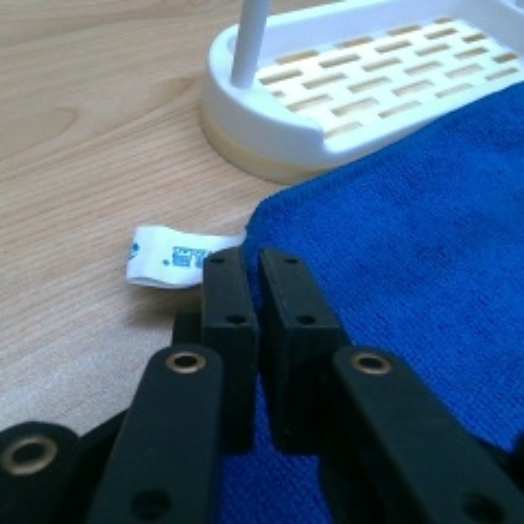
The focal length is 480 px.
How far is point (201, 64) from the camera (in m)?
0.203
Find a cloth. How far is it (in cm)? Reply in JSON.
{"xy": [477, 241], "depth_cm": 15.6}
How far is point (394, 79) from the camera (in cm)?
19.1
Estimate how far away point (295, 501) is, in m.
0.090
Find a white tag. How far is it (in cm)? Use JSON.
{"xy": [169, 254], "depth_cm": 12.9}
